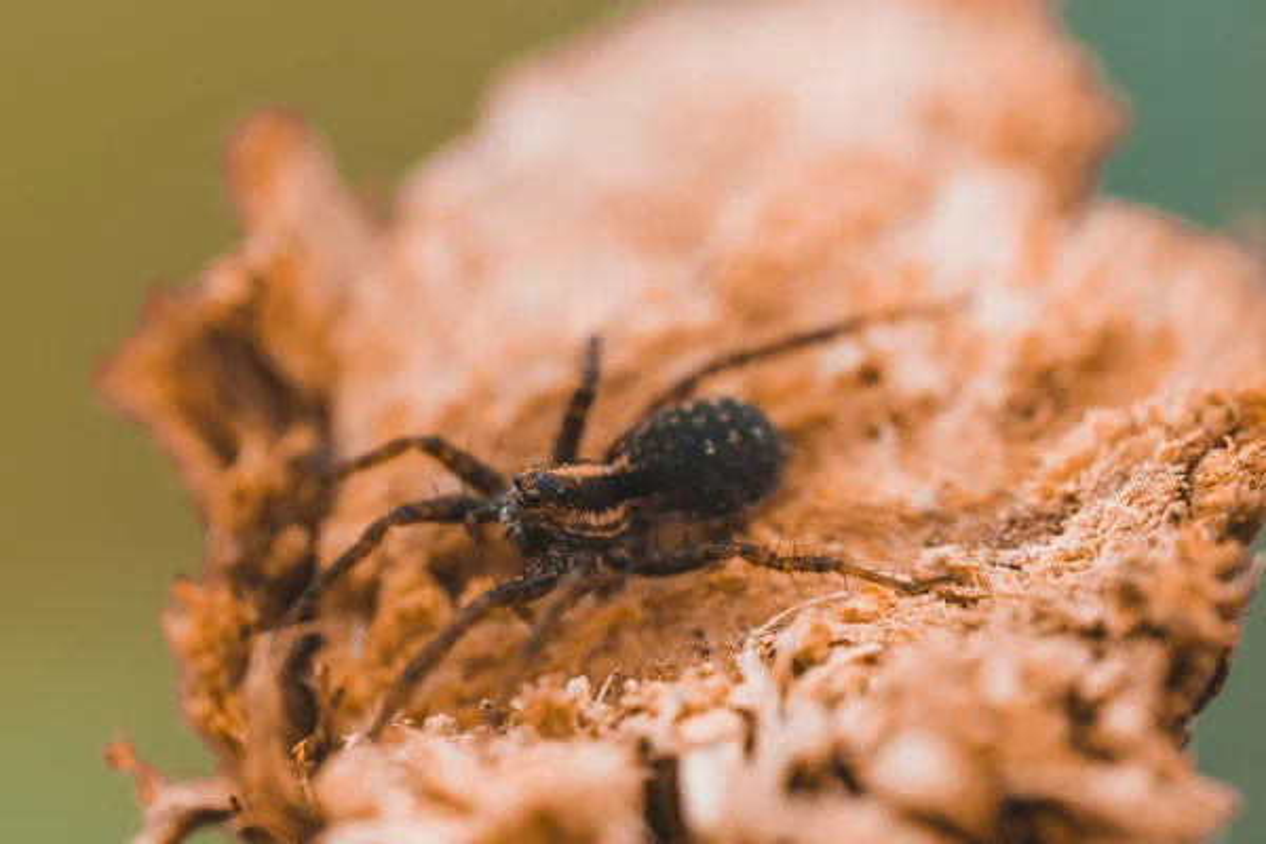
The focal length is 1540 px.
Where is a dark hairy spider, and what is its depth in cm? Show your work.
Position in the image: (610, 503)
Endpoints: (288, 617), (958, 300)
Size in the image = √((958 - 288)² + (617 - 300)²) = 741 px
True size ≈ 1.7 cm
Distance from the camera = focal length · true size / size in the image = 1540 · 1.7 / 741 = 3.5 cm
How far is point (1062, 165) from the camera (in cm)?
4.4
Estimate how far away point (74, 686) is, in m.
0.04
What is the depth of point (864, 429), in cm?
3.6
